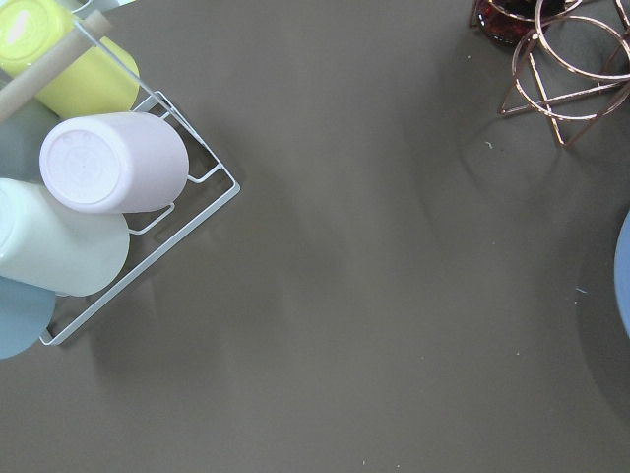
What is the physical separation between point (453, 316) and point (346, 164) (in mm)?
162

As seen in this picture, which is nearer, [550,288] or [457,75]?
[550,288]

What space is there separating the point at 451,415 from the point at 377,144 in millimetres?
238

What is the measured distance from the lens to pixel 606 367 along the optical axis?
355mm

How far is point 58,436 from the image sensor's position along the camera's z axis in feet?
1.34

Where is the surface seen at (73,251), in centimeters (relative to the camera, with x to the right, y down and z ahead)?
(-15.9, 0.8, 30.0)

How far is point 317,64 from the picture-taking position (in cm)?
43.9

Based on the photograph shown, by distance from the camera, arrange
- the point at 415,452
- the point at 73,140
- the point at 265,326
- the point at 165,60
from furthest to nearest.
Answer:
the point at 165,60 → the point at 265,326 → the point at 415,452 → the point at 73,140

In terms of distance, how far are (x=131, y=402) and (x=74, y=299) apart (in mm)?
112

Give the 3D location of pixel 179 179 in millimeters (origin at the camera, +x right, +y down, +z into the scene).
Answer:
(-99, -43, 335)

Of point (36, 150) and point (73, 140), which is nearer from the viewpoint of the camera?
point (73, 140)

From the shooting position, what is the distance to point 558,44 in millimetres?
409

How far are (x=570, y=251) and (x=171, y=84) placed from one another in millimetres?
398

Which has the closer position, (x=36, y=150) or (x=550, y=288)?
(x=36, y=150)

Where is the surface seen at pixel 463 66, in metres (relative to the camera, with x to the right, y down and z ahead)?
(0.135, -0.157, 0.418)

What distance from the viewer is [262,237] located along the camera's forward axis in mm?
416

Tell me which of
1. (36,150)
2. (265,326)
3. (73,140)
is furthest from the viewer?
(265,326)

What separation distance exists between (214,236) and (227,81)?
6.08 inches

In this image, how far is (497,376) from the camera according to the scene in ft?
1.20

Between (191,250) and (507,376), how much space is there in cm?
29.1

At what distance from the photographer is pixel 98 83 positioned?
33.3cm

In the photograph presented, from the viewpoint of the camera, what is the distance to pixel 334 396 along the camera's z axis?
38.1 cm

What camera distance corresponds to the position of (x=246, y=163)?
1.414 feet
